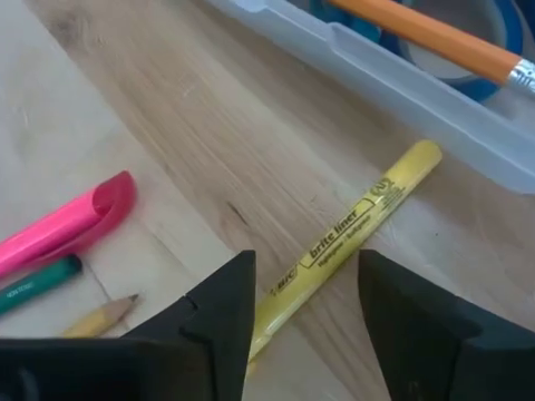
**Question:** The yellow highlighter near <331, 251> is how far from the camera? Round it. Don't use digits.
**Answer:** eleven centimetres

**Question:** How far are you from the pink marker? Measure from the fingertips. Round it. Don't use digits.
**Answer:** nine centimetres

